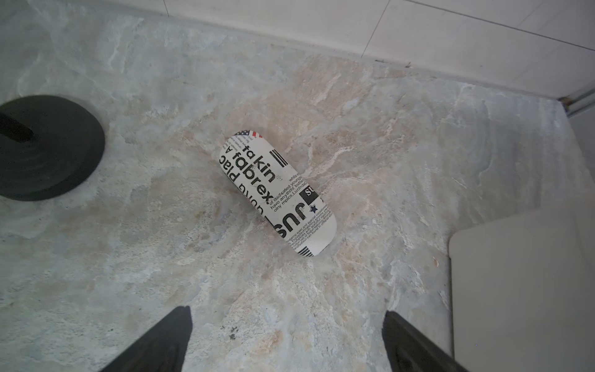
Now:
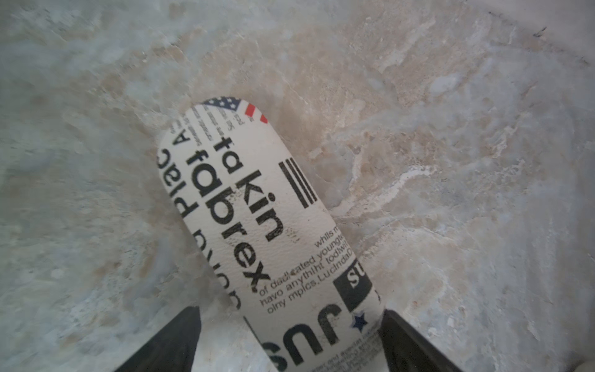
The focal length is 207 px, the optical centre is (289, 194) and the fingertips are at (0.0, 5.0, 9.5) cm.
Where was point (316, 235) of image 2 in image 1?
[289, 176]
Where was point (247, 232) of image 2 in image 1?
[261, 180]
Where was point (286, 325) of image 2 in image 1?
[282, 215]
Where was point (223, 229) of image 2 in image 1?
[251, 181]
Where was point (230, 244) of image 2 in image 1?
[255, 186]
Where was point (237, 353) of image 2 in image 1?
[265, 245]
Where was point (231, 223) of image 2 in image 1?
[254, 178]
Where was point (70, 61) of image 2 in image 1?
[169, 129]
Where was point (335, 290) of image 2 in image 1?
[300, 197]
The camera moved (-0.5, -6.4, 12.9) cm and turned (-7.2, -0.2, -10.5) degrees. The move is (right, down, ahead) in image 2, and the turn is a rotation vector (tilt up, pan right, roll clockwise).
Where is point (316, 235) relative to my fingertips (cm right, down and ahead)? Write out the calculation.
In image 1: (289, 176)
Lens distortion: small
With the camera's turn undone = (289, 176) rotated by (7.2, 0.2, 10.5) degrees = (295, 150)
Shift in y = 150 − 235 = -85 px
Pixels from centre = 150 − 194 = -44 px
Depth = (focal length × move down − pixels from centre × move ahead) ÷ shift = (207 × (-6.4) − (-44) × 12.9) ÷ (-85) = (-1324.8 − (-567.6)) ÷ (-85) = -757.2 ÷ (-85) = 8.9 cm
Right of the camera ≈ 1.2 cm
Down from the camera ≈ 1.6 cm
Offset = (right, down, depth) − fingertips = (1.2, 1.6, 8.9) − (0.0, 5.0, 9.5) = (1.2, -3.4, -0.6) cm
Would closing now pinch that exact spot? no
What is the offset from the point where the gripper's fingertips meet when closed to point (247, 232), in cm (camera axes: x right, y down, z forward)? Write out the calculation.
In image 1: (261, 180)
Lens distortion: small
With the camera's turn undone = (261, 180) rotated by (7.2, 0.2, 10.5) degrees = (267, 149)
Shift in y = 149 − 232 = -83 px
Pixels from centre = 149 − 194 = -45 px
Depth = (focal length × move down − pixels from centre × move ahead) ÷ shift = (207 × (-6.4) − (-45) × 12.9) ÷ (-83) = (-1324.8 − (-580.5)) ÷ (-83) = -744.3 ÷ (-83) = 9.0 cm
Right of the camera = (x − centre x) × depth ÷ focal length = (247 − 289) × 9.0 ÷ 207 = -1.8 cm
Down from the camera = (y − centre y) × depth ÷ focal length = (232 − 194) × 9.0 ÷ 207 = 1.7 cm
Offset = (right, down, depth) − fingertips = (-1.8, 1.7, 9.0) − (0.0, 5.0, 9.5) = (-1.8, -3.3, -0.5) cm
Would closing now pinch that exact spot? no
